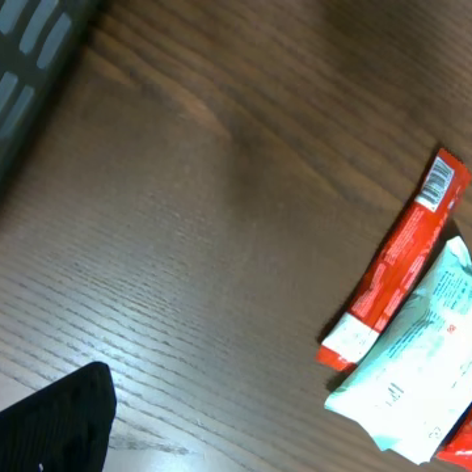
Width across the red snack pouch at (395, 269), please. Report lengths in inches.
1.1 in

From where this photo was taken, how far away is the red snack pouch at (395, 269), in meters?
0.268 m

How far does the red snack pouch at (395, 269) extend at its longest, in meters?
0.154 m

